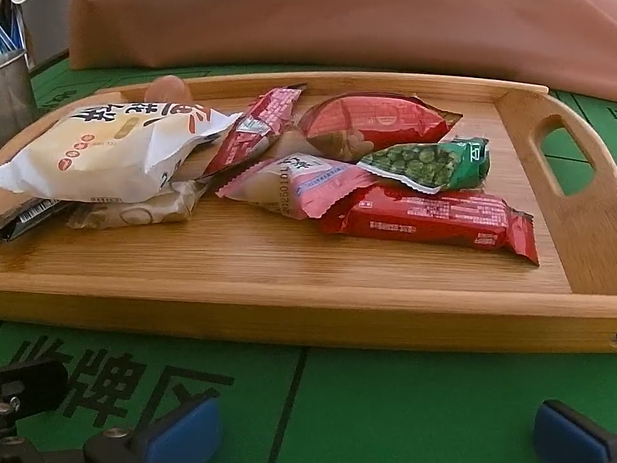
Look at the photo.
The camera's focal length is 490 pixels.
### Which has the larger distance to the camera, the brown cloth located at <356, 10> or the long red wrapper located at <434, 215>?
the brown cloth

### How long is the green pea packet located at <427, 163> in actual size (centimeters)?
about 5.6 centimeters

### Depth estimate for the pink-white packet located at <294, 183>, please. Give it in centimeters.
about 20.4 centimeters

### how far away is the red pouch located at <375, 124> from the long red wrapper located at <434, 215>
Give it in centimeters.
about 6.7 centimeters

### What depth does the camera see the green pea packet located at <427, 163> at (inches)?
about 8.4 inches

